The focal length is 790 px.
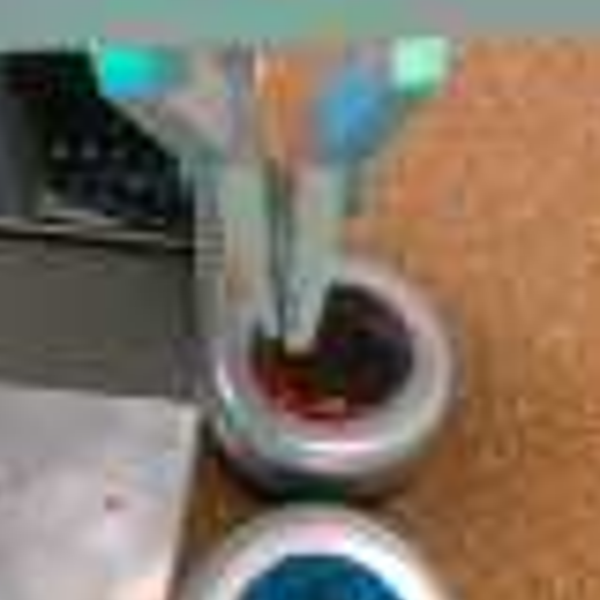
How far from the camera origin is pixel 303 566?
0.575 feet

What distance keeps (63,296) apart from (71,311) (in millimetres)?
44

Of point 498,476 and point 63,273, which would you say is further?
point 63,273

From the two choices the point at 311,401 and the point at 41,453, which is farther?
the point at 41,453

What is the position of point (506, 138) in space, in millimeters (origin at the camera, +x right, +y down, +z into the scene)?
(81, -64, 312)

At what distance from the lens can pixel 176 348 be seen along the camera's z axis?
5.690 feet

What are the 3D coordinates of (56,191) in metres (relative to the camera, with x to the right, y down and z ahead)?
(-0.549, -0.246, 1.791)

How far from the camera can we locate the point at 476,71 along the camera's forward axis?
0.332m

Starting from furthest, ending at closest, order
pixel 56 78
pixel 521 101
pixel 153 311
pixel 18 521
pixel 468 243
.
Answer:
pixel 153 311 > pixel 56 78 > pixel 18 521 > pixel 521 101 > pixel 468 243

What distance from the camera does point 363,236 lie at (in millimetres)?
280

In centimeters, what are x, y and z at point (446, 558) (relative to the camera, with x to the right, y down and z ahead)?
(4.0, 7.2, 22.0)

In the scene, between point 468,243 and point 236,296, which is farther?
point 468,243

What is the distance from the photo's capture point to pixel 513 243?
28.3cm

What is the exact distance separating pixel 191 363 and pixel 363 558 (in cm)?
156.0

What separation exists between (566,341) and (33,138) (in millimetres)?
1601

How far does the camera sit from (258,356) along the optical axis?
8.02 inches

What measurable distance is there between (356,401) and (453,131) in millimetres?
154

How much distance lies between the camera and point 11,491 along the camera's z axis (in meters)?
0.659

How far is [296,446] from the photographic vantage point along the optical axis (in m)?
0.196

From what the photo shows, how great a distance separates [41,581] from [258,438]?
19.65 inches

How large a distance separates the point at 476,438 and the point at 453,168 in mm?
111

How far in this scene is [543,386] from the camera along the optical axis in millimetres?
252

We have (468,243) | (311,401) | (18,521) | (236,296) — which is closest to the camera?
(311,401)
